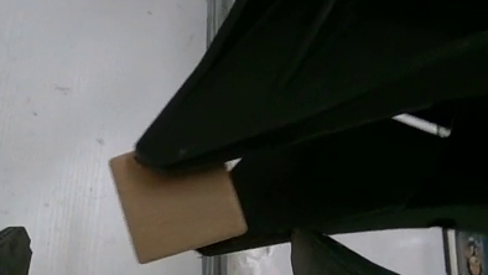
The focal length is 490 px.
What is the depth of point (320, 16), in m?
0.117
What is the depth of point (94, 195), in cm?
40.5
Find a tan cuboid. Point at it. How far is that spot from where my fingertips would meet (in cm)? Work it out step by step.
Where the fingertips would meet: at (156, 237), depth ≈ 14.9 cm
Tan cuboid: at (175, 209), depth ≈ 12.5 cm
Forward = object depth - fingertip depth = 12.5 - 14.9 = -2.4 cm
Right of the fingertips ≈ 0.6 cm
Down from the fingertips ≈ -1.0 cm
Straight-line distance = √(forward² + right² + down²) = √((-2.4)² + 0.6² + (-1.0)²) = 2.7 cm
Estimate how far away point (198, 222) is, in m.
0.124
